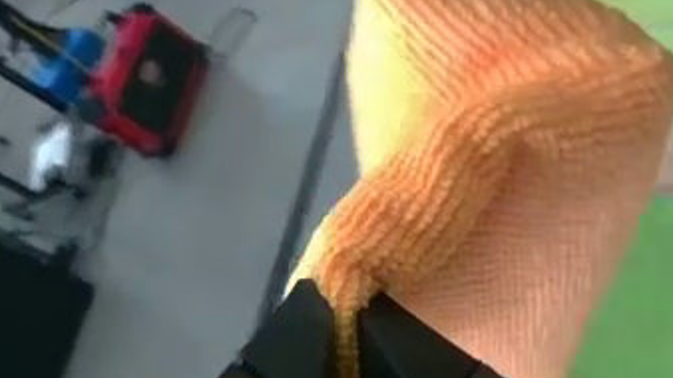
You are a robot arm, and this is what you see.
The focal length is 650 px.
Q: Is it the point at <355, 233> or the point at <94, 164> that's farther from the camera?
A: The point at <94, 164>.
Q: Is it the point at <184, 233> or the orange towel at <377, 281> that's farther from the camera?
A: The point at <184, 233>.
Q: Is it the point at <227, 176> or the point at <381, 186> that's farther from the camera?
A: The point at <227, 176>.
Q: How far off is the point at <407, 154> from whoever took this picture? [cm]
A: Approximately 10.6cm.
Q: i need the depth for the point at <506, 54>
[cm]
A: Approximately 11.0cm.
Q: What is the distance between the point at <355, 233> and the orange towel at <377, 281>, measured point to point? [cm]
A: Approximately 0.8cm.
